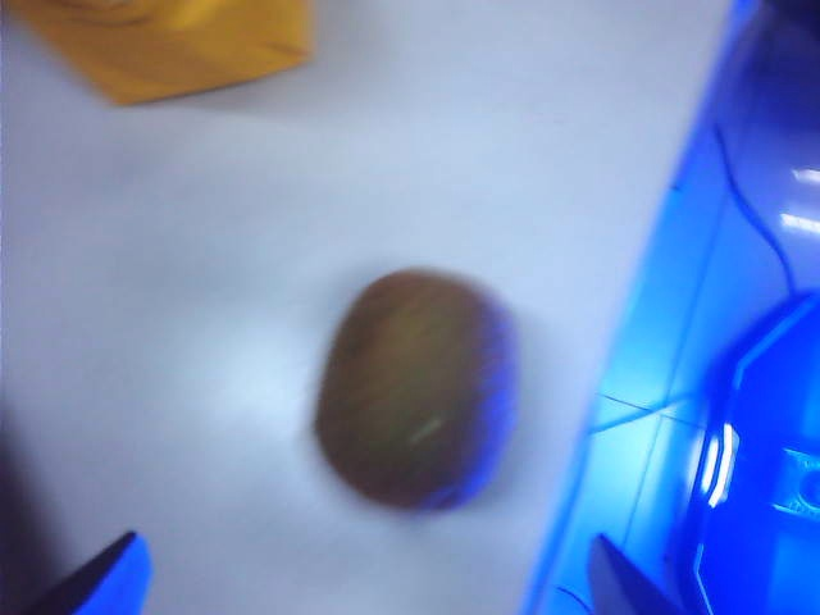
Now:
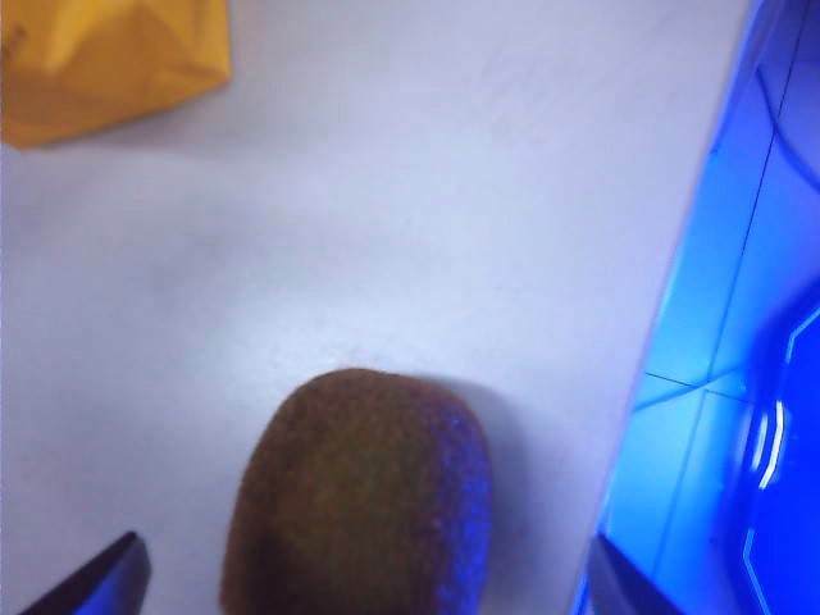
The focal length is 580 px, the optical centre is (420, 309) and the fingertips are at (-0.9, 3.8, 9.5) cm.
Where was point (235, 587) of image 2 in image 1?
[322, 417]
